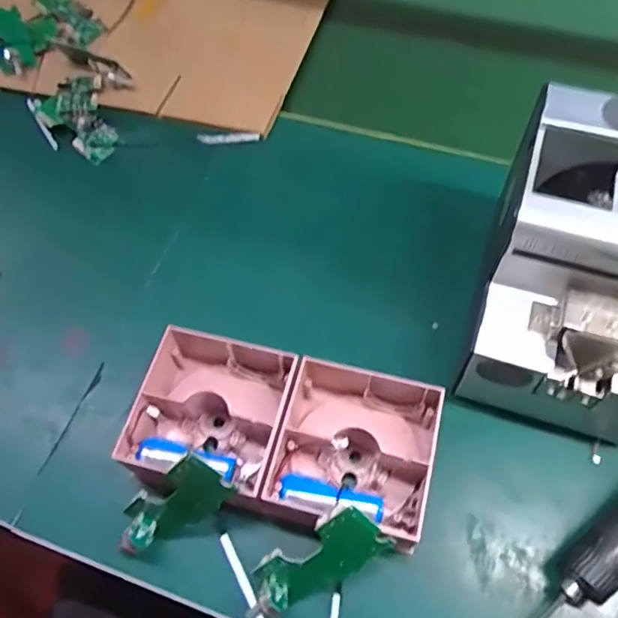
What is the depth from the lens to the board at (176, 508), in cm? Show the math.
Edges: (120, 549), (218, 472)
Real size parallel to the image plane ≈ 8.0 cm
Apparent size = sqrt((218 - 120)^2 + (549 - 472)^2) = 125 px
Focal length ≈ 570 px
Distance = focal length * real size / apparent size = 570 * 8.0 / 125 = 36.5 cm
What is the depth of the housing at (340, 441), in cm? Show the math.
Edges: (345, 365), (305, 525)
Real size parallel to the image plane ≈ 11.3 cm
Apparent size = sqrt((345 - 305)^2 + (525 - 365)^2) = 165 px
Distance = focal length * real size / apparent size = 570 * 11.3 / 165 = 39.0 cm
